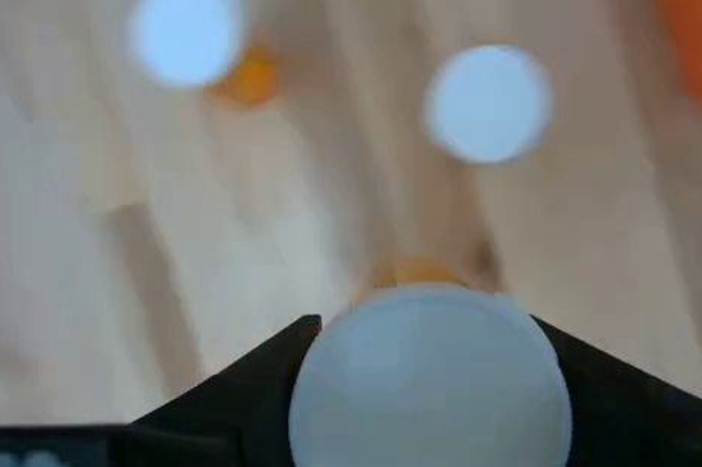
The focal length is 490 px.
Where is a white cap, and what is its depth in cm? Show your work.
Position in the image: (431, 408)
Edges: (291, 402), (569, 402)
Size in pixels = 569 − 291 = 278 px
Actual size ≈ 4.4 cm
Depth = focal length × actual size / size in pixels = 490 × 4.4 / 278 = 7.8 cm
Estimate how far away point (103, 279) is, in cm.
27.9
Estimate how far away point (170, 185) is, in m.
0.271
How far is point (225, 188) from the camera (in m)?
0.269
